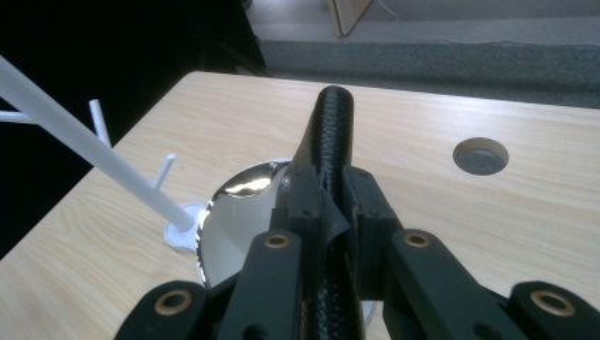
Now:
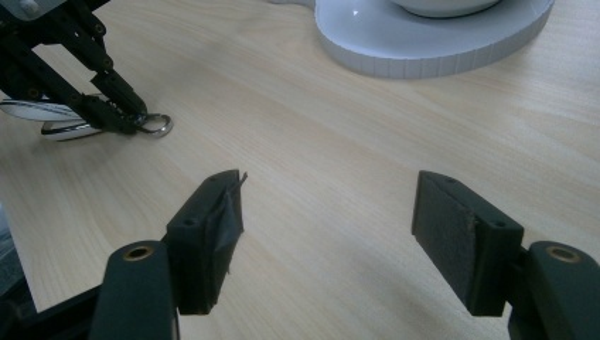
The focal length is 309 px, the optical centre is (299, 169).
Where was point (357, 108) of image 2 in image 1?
out of view
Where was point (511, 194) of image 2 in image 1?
out of view
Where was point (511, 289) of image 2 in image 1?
on the gripper
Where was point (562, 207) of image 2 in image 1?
out of view
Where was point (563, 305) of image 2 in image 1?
on the gripper
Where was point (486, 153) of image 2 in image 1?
out of view
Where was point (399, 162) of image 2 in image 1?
out of view
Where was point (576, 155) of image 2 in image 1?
out of view
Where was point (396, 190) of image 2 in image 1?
out of view
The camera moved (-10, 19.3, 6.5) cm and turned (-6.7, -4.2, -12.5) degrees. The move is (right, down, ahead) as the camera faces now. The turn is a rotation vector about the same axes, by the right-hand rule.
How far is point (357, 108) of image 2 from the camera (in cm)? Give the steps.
In image 1: out of view, so can't triangulate
Estimated depth: about 20.1 cm
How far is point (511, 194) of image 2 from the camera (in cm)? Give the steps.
In image 1: out of view, so can't triangulate
Estimated depth: about 14.7 cm
